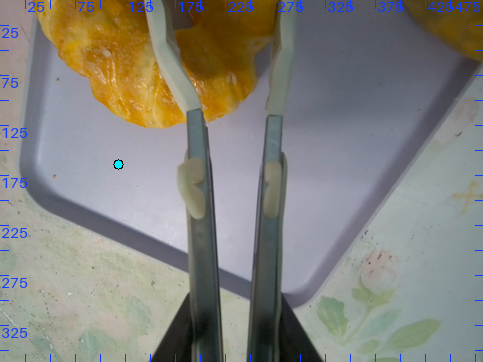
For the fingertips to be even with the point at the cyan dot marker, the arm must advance 10.3 centimetres.
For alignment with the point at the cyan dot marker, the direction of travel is left.
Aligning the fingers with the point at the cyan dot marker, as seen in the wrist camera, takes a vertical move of 1.8 centimetres up.
